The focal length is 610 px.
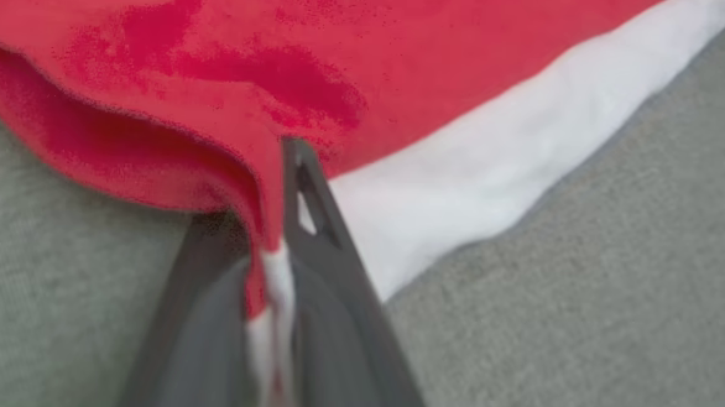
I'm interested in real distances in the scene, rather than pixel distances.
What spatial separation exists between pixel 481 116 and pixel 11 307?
95mm

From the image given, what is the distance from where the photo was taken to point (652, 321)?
0.498 ft

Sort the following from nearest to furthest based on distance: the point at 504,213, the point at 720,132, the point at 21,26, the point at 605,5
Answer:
the point at 21,26 < the point at 504,213 < the point at 605,5 < the point at 720,132

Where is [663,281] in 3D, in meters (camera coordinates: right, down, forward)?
(0.071, 0.018, 0.158)

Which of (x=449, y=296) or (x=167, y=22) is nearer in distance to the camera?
(x=167, y=22)

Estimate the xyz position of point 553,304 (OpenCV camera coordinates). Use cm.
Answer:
(4.0, 2.1, 14.1)

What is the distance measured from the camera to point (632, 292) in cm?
15.2

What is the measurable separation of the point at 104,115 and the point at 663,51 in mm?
145

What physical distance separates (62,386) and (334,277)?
0.04 m

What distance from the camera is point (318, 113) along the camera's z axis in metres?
0.11

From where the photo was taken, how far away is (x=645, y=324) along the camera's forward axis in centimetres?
15.0

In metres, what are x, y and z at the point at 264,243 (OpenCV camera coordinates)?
(-0.013, 0.005, 0.081)

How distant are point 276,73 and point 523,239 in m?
0.07

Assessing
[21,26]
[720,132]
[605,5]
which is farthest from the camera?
[720,132]

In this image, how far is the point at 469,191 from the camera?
0.423 ft

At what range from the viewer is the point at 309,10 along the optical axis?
120mm

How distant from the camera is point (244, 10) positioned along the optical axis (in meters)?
0.11

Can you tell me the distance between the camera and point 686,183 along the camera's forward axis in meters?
0.17

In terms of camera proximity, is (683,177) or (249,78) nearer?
(249,78)

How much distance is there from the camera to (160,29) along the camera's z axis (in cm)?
10.0

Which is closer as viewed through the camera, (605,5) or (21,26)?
(21,26)

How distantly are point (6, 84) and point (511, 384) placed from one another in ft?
0.36

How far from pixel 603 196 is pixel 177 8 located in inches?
4.40
